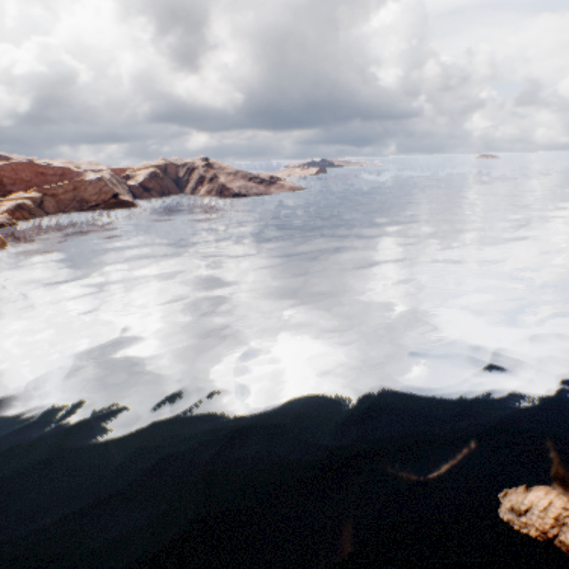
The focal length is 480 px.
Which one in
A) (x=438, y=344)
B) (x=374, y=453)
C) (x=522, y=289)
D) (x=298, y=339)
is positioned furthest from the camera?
(x=522, y=289)

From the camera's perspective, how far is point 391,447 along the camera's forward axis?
2010 cm

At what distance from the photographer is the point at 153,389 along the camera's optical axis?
26.7m

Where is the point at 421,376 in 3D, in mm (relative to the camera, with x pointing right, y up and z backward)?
(7619, -5082, -26206)

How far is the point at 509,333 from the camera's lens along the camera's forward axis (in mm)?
31007

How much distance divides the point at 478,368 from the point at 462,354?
1942 mm

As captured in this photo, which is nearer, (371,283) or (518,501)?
(518,501)

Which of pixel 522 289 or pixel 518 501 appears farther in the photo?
pixel 522 289

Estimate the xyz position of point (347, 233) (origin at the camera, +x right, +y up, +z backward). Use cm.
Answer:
(933, 735, -7080)

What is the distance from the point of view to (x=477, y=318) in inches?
1343

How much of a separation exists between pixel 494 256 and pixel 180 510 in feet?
149

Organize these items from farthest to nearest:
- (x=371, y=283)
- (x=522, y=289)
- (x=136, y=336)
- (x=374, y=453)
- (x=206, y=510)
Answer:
(x=371, y=283), (x=522, y=289), (x=136, y=336), (x=374, y=453), (x=206, y=510)

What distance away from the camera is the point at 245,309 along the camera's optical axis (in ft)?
129

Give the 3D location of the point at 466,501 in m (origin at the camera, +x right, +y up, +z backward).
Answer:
(6.54, -7.77, -16.65)

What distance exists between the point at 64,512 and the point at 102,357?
1450cm

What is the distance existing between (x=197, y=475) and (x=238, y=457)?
6.04 ft

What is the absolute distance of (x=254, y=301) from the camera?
4110 cm

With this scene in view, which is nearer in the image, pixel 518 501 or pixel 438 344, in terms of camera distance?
pixel 518 501

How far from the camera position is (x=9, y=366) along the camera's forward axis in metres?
31.0

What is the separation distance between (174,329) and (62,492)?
17.6m

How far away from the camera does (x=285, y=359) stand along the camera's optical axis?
29508 mm

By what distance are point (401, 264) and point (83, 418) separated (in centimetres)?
3600

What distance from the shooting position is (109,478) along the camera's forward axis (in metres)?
19.5
